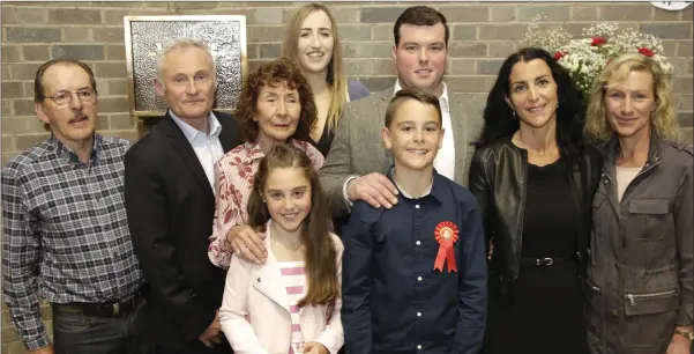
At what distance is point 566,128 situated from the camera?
2.69 metres

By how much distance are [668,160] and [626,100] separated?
0.30 m

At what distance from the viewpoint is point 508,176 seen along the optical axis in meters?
2.57

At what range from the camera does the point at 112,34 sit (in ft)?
13.2

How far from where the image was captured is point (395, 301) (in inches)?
90.2

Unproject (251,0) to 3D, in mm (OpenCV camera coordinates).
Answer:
(-619, -1137, 4121)

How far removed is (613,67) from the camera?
107 inches

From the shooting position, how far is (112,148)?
2.72 meters

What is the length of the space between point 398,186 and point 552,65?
873mm

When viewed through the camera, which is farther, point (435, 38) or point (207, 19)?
point (207, 19)

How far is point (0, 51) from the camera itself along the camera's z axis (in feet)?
12.9

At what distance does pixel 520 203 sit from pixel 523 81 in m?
0.50

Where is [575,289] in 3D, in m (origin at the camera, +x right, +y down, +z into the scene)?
(0.92, 0.45, 2.57)

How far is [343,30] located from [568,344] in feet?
8.10

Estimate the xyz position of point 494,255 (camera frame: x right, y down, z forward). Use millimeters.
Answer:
(605, 319, 2613)

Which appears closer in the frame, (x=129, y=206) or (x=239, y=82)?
(x=129, y=206)

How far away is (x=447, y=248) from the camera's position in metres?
2.25

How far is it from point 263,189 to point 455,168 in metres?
0.83

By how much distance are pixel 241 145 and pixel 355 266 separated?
2.35 ft

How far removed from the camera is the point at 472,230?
2.30m
